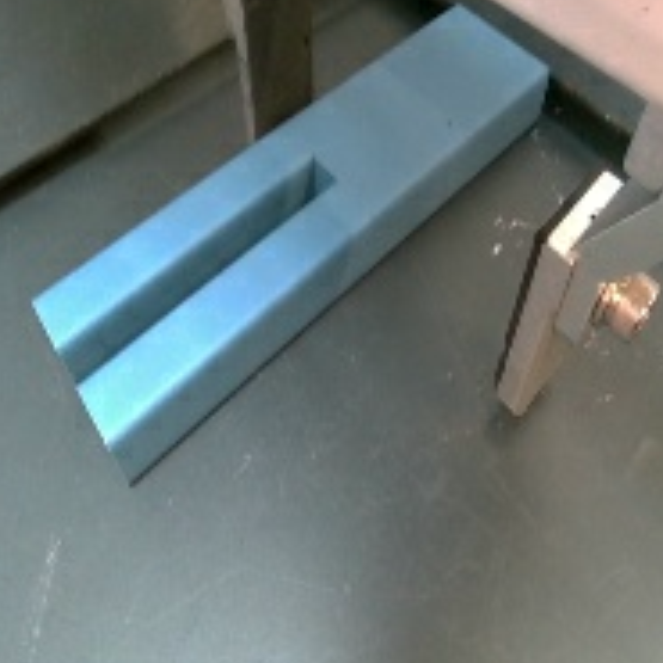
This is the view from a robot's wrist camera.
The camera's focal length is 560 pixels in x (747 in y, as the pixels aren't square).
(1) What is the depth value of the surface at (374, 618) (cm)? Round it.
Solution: about 11 centimetres
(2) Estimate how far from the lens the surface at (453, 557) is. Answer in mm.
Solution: about 118 millimetres
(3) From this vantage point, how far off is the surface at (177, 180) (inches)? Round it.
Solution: about 7 inches
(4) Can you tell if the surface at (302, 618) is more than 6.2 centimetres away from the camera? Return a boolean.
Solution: true
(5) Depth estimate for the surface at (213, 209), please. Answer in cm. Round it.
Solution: about 15 centimetres
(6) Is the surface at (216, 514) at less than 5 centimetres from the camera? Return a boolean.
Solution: false
